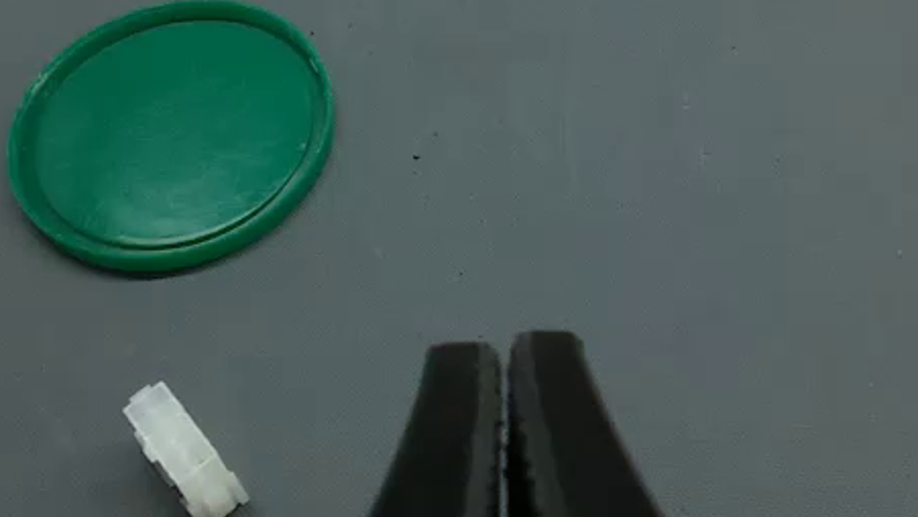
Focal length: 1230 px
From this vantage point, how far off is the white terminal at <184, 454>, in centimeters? 25.7
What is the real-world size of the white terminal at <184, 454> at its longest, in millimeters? 32
